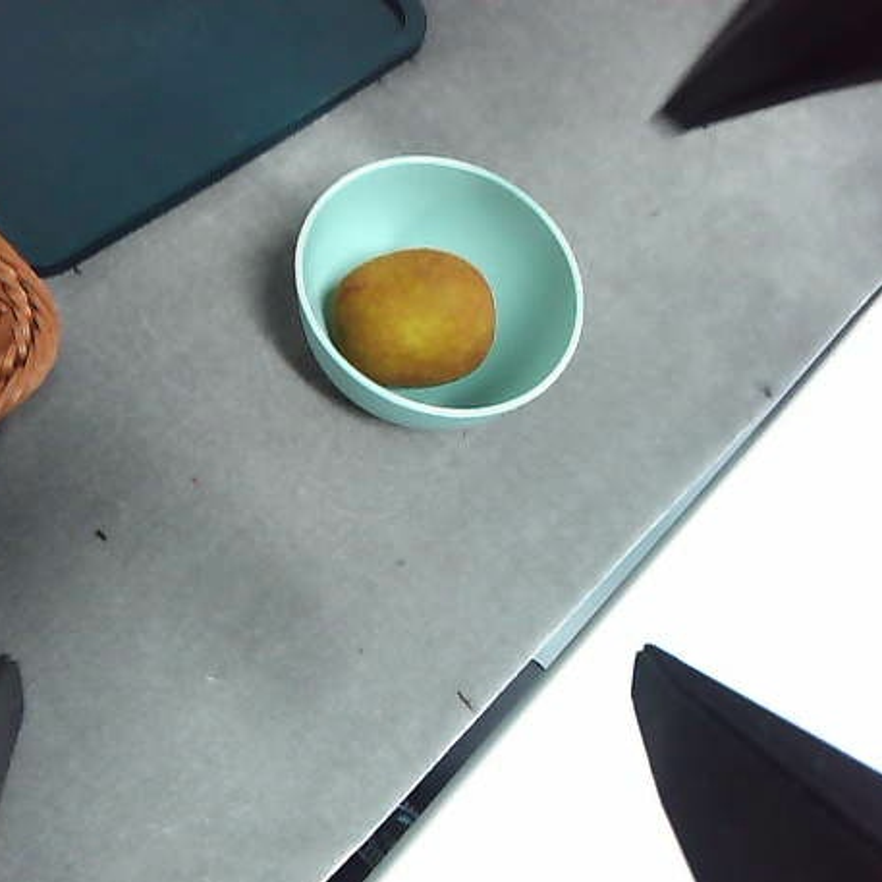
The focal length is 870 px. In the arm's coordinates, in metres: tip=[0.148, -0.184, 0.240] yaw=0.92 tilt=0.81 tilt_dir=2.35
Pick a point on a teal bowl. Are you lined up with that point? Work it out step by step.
Teal bowl: at (396, 203)
Where the gripper would land if lowered straight down: (248, 800)
Gap right in the picture ≈ 0.054 m
Gap up in the picture ≈ 0.242 m
Picture right, in the arm's axes = (cos(yaw), sin(yaw)) = (cos(0.92), sin(0.92)) = (0.606, 0.796)
Picture up, in the arm's axes = (-sin(yaw), cos(yaw)) = (-0.796, 0.606)
Move = gap right × picture right + gap up × picture up = 0.054 × (0.606, 0.796) + 0.242 × (-0.796, 0.606) = (-0.160, 0.190) m
New position = tip + move = (0.148, -0.184) + (-0.160, 0.190) = (-0.012, 0.006) m
Length of the move = √((-0.160)² + 0.190²) = 0.248 m
Lined up (within 0.02 m)? 0.248 ≥ 0.02, so no
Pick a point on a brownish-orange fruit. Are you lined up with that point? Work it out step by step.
Brownish-orange fruit: at (413, 309)
Where the gripper would land if lowered straight down: (248, 800)
Gap right in the picture ≈ 0.058 m
Gap up in the picture ≈ 0.181 m
Picture right, in the arm's axes = (cos(yaw), sin(yaw)) = (cos(0.92), sin(0.92)) = (0.606, 0.796)
Picture up, in the arm's axes = (-sin(yaw), cos(yaw)) = (-0.796, 0.606)
Move = gap right × picture right + gap up × picture up = 0.058 × (0.606, 0.796) + 0.181 × (-0.796, 0.606) = (-0.109, 0.156) m
New position = tip + move = (0.148, -0.184) + (-0.109, 0.156) = (0.039, -0.028) m
Length of the move = √((-0.109)² + 0.156²) = 0.190 m
Lined up (within 0.02 m)? 0.190 ≥ 0.02, so no
